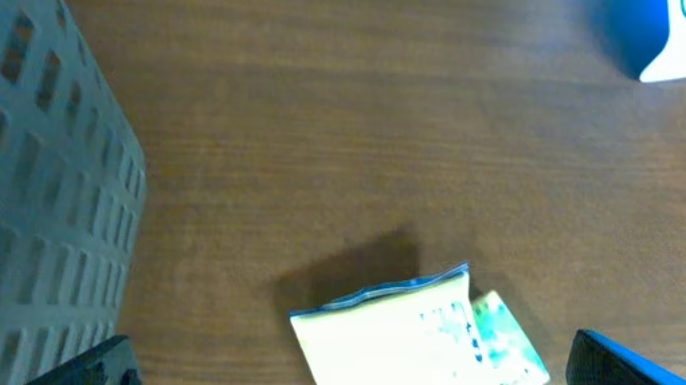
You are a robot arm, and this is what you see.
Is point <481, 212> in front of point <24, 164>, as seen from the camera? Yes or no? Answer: No.
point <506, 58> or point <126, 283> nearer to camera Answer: point <126, 283>
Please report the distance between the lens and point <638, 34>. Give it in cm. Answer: Roughly 41.7 cm from the viewpoint.
